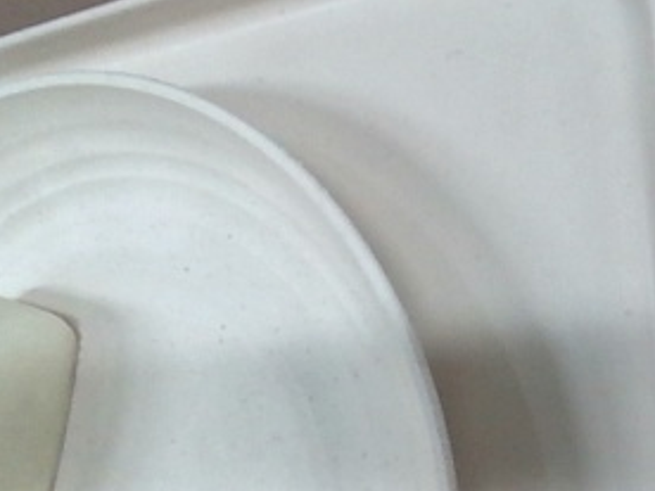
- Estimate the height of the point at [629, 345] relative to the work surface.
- 0.0 centimeters
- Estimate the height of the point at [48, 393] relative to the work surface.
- 1.6 centimeters
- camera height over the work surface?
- 17.6 centimeters
